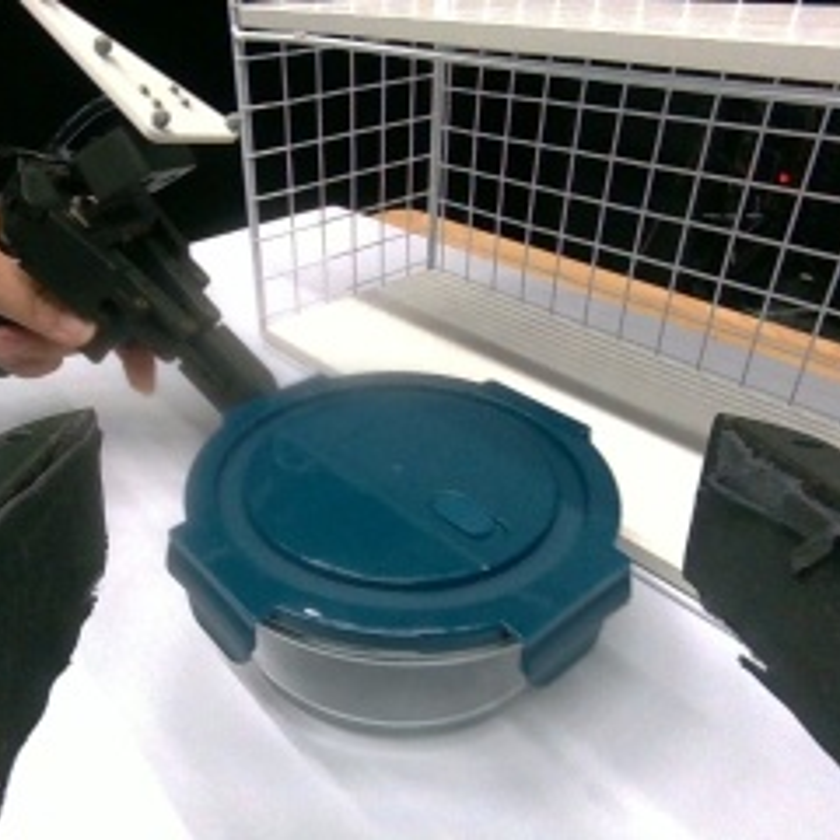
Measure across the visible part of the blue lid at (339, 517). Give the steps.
Physical span ≈ 13.6 cm
Endpoints: (186, 507), (612, 537)
Span in pixels = √((612 - 186)² + (537 - 507)²) = 427 px
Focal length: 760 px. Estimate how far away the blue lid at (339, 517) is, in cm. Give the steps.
Distance = focal length × physical span / span in pixels = 760 × 13.6 / 427 = 24.2 cm
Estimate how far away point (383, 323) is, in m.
0.493
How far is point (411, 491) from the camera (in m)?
0.253
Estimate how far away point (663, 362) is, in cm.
43.7
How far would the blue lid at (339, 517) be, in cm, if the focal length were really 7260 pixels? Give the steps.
Distance = focal length × physical span / span in pixels = 7260 × 13.6 / 427 = 231.2 cm
